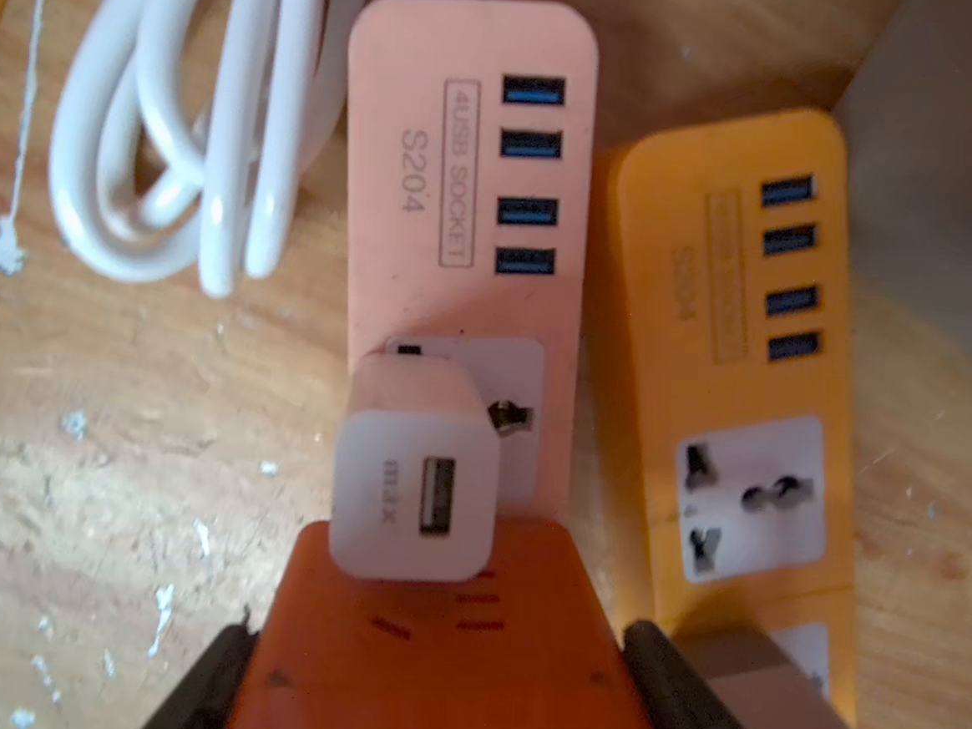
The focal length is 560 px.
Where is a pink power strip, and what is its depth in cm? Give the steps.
Pixel: (471, 80)
Edges: (349, 248), (583, 262)
Size in pixels = √((583 − 349)² + (262 − 248)²) = 234 px
Actual size ≈ 4.8 cm
Depth = focal length × actual size / size in pixels = 560 × 4.8 / 234 = 11.5 cm
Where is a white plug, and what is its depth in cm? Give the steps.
Pixel: (416, 448)
Edges: (335, 462), (498, 475)
Size in pixels = √((498 − 335)² + (475 − 462)²) = 164 px
Actual size ≈ 2.5 cm
Depth = focal length × actual size / size in pixels = 560 × 2.5 / 164 = 8.5 cm
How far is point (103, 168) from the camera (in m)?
0.109
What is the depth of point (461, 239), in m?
0.114
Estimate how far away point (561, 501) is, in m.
0.122
